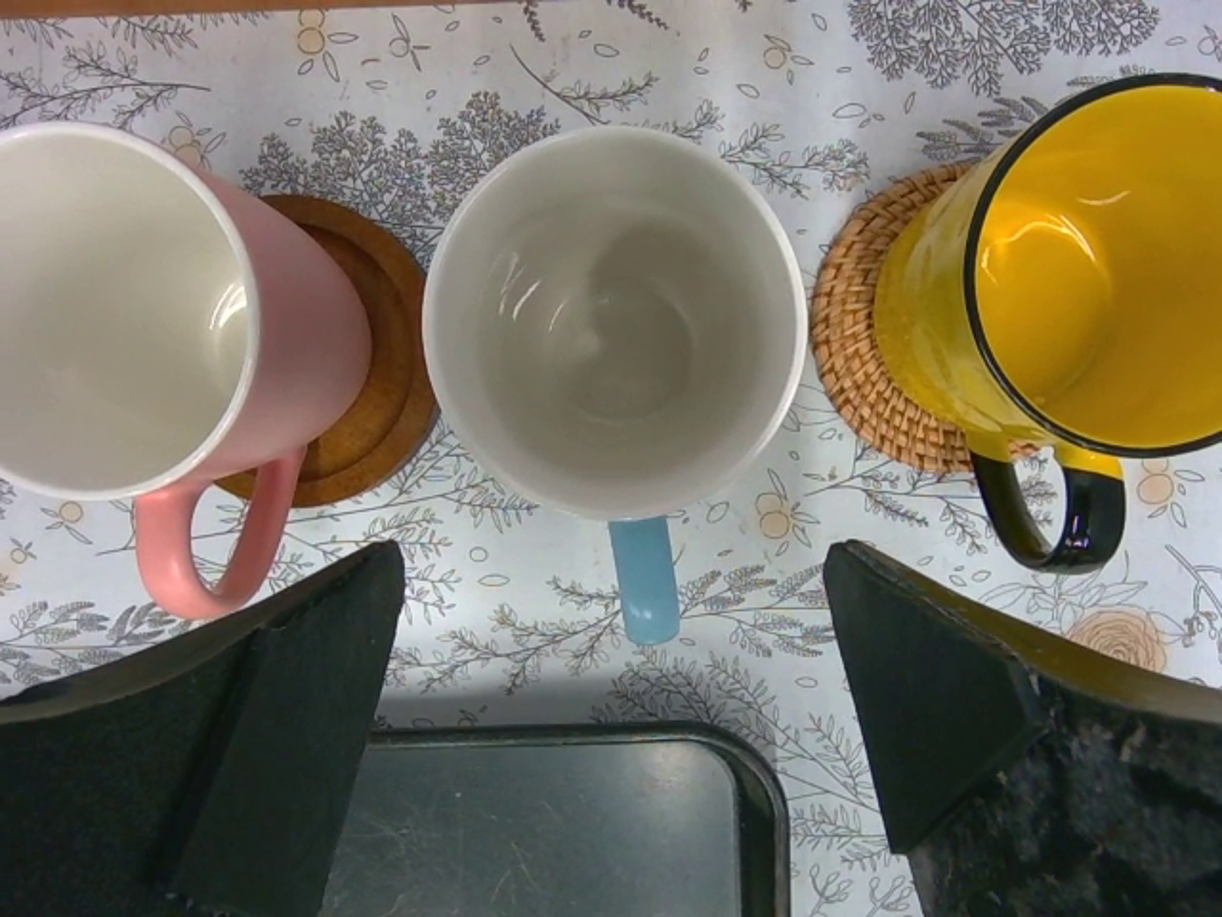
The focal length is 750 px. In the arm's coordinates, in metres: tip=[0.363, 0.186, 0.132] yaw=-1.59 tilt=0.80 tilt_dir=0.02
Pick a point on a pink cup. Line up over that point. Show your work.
Pink cup: pixel (184, 335)
Spot straight below the gripper: (618, 543)
Error right in the picture ~ -0.142 m
Error up in the picture ~ 0.054 m
Picture right, in the arm's axes = (cos(yaw), sin(yaw)) = (cos(-1.59), sin(-1.59)) = (-0.019, -1.000)
Picture up, in the arm's axes = (-sin(yaw), cos(yaw)) = (1.000, -0.019)
Move = error right * picture right + error up * picture up = -0.142 * (-0.019, -1.000) + 0.054 * (1.000, -0.019) = (0.057, 0.141) m
Target = tip + move = (0.363, 0.186) + (0.057, 0.141) = (0.420, 0.327) m
Length of the move = sqrt(0.057**2 + 0.141**2) = 0.152 m
Lined up before moving (within 0.02 m)? 0.152 >= 0.02, so no
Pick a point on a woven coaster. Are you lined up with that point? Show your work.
Woven coaster: pixel (860, 383)
Spot straight below the gripper: (618, 543)
Error right in the picture ~ 0.079 m
Error up in the picture ~ 0.040 m
Picture right, in the arm's axes = (cos(yaw), sin(yaw)) = (cos(-1.59), sin(-1.59)) = (-0.019, -1.000)
Picture up, in the arm's axes = (-sin(yaw), cos(yaw)) = (1.000, -0.019)
Move = error right * picture right + error up * picture up = 0.079 * (-0.019, -1.000) + 0.040 * (1.000, -0.019) = (0.038, -0.080) m
Target = tip + move = (0.363, 0.186) + (0.038, -0.080) = (0.401, 0.106) m
Length of the move = sqrt(0.038**2 + (-0.080)**2) = 0.089 m
Lined up (within 0.02 m)? 0.089 >= 0.02, so no
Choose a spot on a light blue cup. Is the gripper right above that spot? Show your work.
Light blue cup: pixel (617, 304)
Spot straight below the gripper: (618, 543)
Error right in the picture ~ -0.005 m
Error up in the picture ~ 0.066 m
Picture right, in the arm's axes = (cos(yaw), sin(yaw)) = (cos(-1.59), sin(-1.59)) = (-0.019, -1.000)
Picture up, in the arm's axes = (-sin(yaw), cos(yaw)) = (1.000, -0.019)
Move = error right * picture right + error up * picture up = -0.005 * (-0.019, -1.000) + 0.066 * (1.000, -0.019) = (0.066, 0.004) m
Target = tip + move = (0.363, 0.186) + (0.066, 0.004) = (0.429, 0.190) m
Length of the move = sqrt(0.066**2 + 0.004**2) = 0.066 m
Lined up (within 0.02 m)? 0.066 >= 0.02, so no
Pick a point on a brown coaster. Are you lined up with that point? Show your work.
Brown coaster: pixel (384, 428)
Spot straight below the gripper: (618, 543)
Error right in the picture ~ -0.086 m
Error up in the picture ~ 0.023 m
Picture right, in the arm's axes = (cos(yaw), sin(yaw)) = (cos(-1.59), sin(-1.59)) = (-0.019, -1.000)
Picture up, in the arm's axes = (-sin(yaw), cos(yaw)) = (1.000, -0.019)
Move = error right * picture right + error up * picture up = -0.086 * (-0.019, -1.000) + 0.023 * (1.000, -0.019) = (0.025, 0.086) m
Target = tip + move = (0.363, 0.186) + (0.025, 0.086) = (0.388, 0.272) m
Length of the move = sqrt(0.025**2 + 0.086**2) = 0.090 m
Lined up (within 0.02 m)? 0.090 >= 0.02, so no
